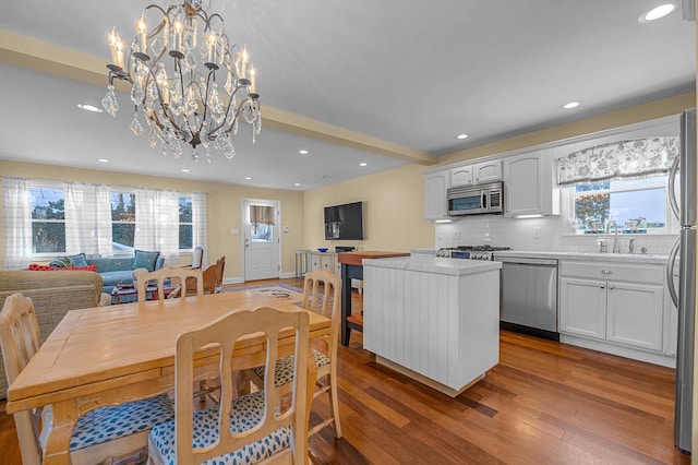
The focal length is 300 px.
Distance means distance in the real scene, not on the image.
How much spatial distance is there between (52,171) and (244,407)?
6.49 metres

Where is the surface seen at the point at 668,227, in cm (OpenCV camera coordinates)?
(315, -5, 291)

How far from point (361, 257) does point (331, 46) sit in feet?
5.70

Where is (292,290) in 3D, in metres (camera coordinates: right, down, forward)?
(-1.18, 1.23, 6.20)

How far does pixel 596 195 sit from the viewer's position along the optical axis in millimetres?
3400

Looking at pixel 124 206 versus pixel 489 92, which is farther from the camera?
pixel 124 206

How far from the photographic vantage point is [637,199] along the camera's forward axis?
312 centimetres

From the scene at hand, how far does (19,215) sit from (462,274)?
693 cm

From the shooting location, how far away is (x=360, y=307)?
4625mm

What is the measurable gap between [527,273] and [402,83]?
2455 millimetres

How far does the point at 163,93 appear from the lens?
1845mm

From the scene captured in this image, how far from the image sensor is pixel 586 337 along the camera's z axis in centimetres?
296

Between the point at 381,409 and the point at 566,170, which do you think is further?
the point at 566,170

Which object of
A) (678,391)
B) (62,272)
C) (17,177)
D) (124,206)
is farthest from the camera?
(124,206)

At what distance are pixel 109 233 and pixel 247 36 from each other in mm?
5571

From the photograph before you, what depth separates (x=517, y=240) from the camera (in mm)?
3979

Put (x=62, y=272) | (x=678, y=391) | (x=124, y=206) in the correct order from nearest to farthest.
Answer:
(x=678, y=391), (x=62, y=272), (x=124, y=206)

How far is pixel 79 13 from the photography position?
1.72 metres

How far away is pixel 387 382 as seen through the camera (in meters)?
2.33

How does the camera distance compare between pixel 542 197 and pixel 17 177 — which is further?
pixel 17 177

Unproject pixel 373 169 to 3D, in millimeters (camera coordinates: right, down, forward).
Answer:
(491, -1255, 5906)

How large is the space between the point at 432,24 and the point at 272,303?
81.0 inches

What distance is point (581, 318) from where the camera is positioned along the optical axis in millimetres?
2963
